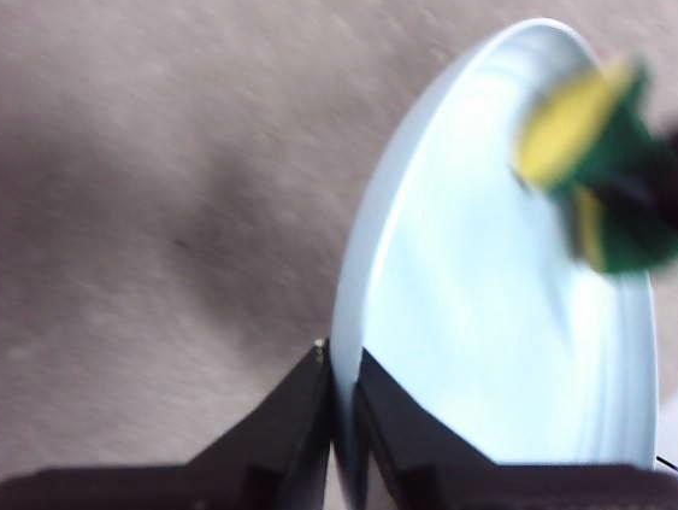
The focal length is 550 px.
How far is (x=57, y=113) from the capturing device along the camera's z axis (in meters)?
0.288

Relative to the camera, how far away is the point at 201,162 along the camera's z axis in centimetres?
30.4

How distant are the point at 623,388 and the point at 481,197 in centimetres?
11.7

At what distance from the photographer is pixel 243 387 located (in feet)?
0.933

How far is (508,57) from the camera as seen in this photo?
0.167 meters

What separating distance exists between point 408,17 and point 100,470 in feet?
1.296

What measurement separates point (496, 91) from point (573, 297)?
0.095 meters

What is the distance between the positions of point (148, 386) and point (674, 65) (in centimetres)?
51.1

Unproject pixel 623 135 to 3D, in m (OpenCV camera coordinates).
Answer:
(0.108, -0.046, 0.209)

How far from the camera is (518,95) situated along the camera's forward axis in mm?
180

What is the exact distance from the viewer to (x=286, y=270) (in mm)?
308

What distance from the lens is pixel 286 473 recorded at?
0.076 metres

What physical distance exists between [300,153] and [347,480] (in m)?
0.242

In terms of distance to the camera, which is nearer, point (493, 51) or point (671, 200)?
point (493, 51)

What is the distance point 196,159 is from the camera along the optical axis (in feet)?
0.995

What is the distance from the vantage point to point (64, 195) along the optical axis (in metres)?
0.278

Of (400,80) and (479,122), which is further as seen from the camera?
(400,80)

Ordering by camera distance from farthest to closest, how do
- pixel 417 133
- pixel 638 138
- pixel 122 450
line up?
pixel 122 450
pixel 638 138
pixel 417 133

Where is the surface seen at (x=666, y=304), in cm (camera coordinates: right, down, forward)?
(24.4, 3.7, 41.1)

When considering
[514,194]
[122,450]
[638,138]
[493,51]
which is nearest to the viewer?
[493,51]

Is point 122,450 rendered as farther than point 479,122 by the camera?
Yes

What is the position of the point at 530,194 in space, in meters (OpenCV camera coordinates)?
(0.068, -0.022, 0.195)

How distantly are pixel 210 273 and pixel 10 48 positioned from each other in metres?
0.158
